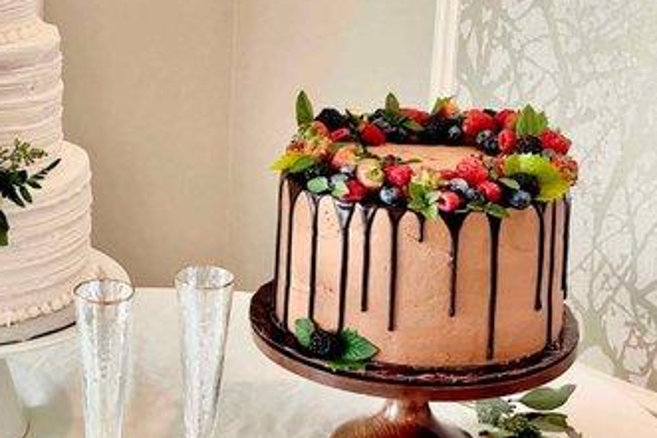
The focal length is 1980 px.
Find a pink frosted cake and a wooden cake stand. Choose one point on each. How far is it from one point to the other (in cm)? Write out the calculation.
Pink frosted cake: pixel (421, 232), depth ≈ 161.4 cm
Wooden cake stand: pixel (405, 411), depth ≈ 173.7 cm
Gap across the image ≈ 15.9 cm
Depth gap = 173.7 - 161.4 = 12.3 cm
Total distance = √(gap across the image² + depth gap²) = √(15.9² + 12.3²) = 20.1 cm
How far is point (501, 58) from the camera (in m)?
2.234
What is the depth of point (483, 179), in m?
1.620
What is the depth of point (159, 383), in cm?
192.7
